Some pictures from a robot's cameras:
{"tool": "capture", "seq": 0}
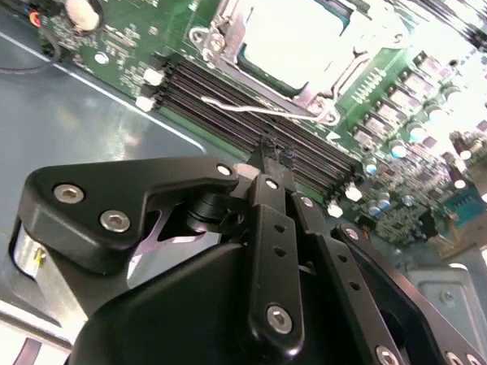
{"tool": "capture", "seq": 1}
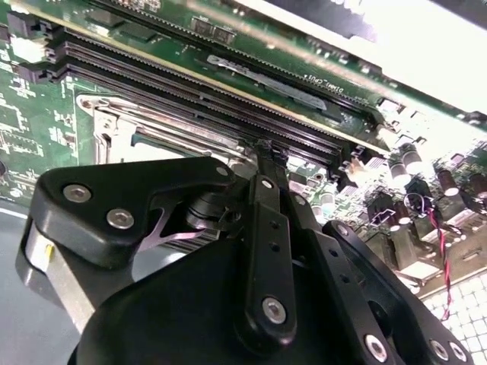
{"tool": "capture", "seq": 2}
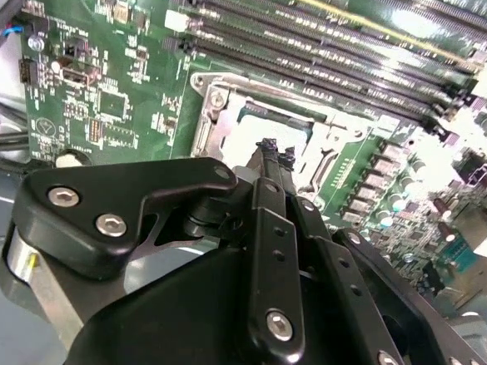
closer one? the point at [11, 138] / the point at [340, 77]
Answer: the point at [340, 77]
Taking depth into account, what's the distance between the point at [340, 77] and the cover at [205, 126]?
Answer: about 7.7 cm
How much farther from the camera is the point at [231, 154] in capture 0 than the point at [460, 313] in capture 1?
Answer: 8.1 cm
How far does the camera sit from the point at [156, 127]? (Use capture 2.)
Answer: about 19.7 cm
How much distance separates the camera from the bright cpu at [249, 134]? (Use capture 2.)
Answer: about 18.7 cm
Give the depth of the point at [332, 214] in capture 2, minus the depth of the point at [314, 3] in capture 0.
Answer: 6.6 cm
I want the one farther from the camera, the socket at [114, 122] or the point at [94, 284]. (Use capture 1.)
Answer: the socket at [114, 122]
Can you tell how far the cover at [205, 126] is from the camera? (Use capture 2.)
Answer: about 18.8 cm
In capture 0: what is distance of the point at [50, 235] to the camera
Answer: about 6.7 cm
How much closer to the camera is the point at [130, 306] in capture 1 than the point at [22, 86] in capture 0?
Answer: 13.2 cm
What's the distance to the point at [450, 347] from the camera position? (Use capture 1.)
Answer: about 7.8 cm
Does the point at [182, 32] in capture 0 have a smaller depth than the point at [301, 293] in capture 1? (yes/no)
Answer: no
